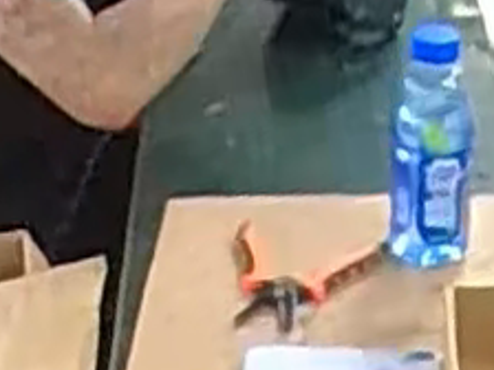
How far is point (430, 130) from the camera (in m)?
1.236
